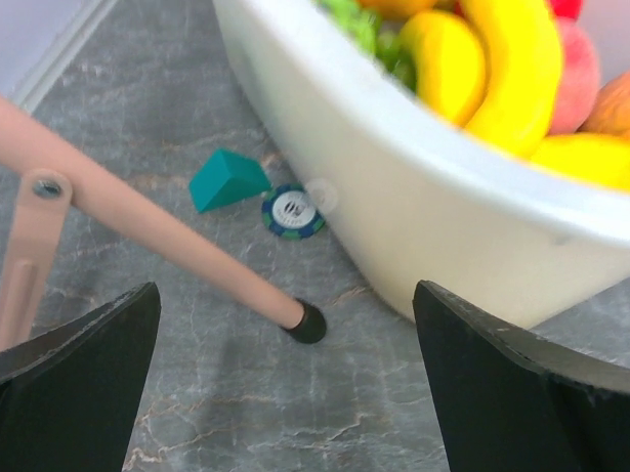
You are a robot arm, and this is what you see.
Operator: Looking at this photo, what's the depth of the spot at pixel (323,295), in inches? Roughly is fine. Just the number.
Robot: 10
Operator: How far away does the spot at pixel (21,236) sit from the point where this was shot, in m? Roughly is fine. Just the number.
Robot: 0.11
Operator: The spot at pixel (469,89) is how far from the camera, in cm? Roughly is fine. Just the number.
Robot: 22
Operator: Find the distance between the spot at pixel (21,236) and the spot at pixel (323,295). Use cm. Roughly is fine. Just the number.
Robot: 16
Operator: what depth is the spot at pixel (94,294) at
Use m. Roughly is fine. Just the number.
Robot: 0.24
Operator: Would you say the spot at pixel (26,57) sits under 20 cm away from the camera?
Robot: No
